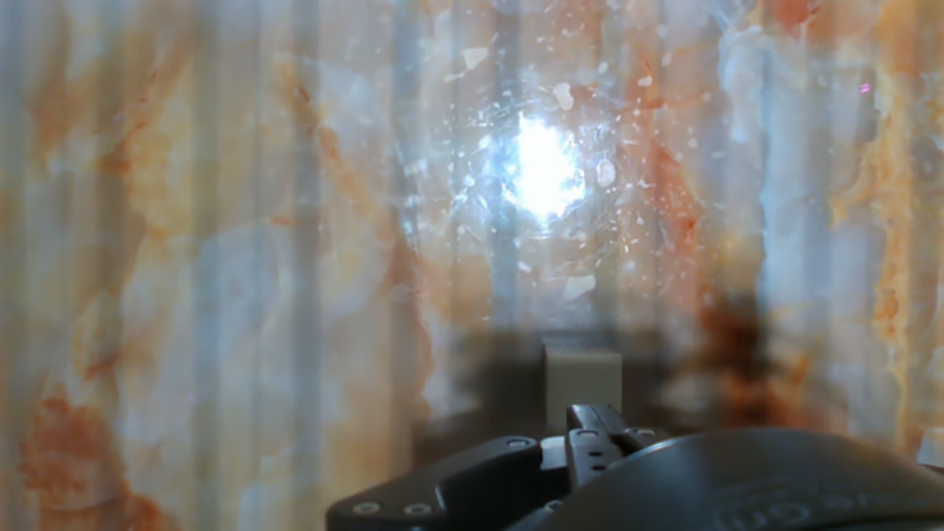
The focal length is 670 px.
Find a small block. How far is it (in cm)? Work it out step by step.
Position in the image: (581, 368)
Endpoints: (545, 389), (621, 389)
Span in the image = 621 − 545 = 76 px
Actual span ≈ 3.1 cm
Distance = focal length × actual span / span in the image = 670 × 3.1 / 76 = 27.3 cm
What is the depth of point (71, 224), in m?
0.31
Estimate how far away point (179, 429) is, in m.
0.31
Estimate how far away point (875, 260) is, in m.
0.29
